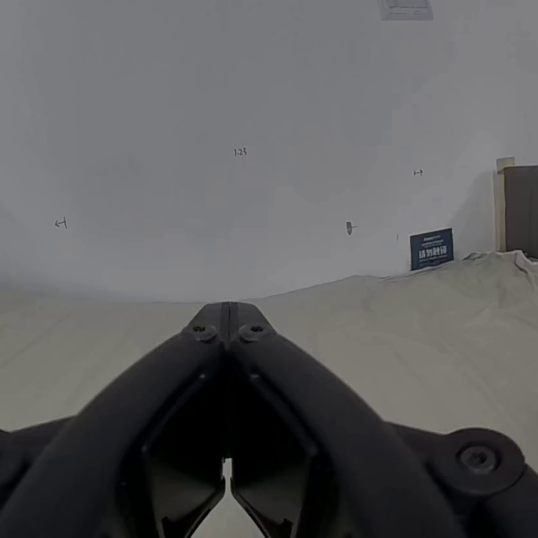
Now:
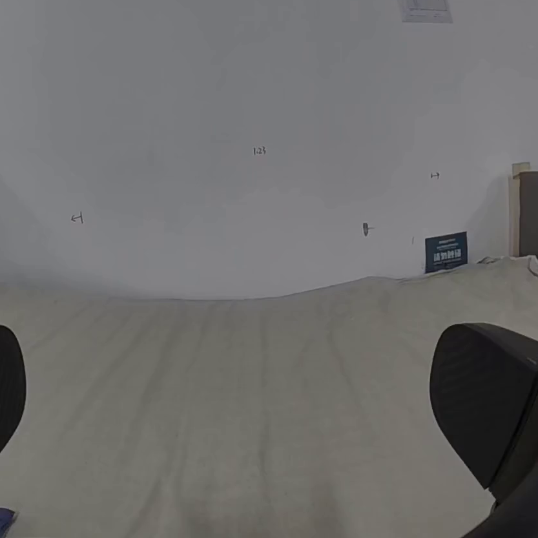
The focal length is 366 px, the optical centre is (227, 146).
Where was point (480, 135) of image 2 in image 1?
[463, 132]
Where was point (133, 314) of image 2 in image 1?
[117, 318]
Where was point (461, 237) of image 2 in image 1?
[446, 234]
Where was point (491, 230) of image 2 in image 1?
[476, 226]
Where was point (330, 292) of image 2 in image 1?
[314, 292]
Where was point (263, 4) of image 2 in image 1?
[241, 6]
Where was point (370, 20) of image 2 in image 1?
[349, 19]
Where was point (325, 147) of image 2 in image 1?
[306, 147]
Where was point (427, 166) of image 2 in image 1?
[409, 164]
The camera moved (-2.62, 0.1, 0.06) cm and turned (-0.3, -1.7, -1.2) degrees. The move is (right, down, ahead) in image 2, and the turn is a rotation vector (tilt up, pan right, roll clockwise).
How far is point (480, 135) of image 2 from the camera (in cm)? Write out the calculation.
Same point in image 1: (463, 132)
Lens distortion: too large to triangulate
Depth ≈ 113.1 cm
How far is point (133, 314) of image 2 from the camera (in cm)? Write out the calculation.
Same point in image 1: (117, 318)
Lens distortion: too large to triangulate
Depth ≈ 94.2 cm
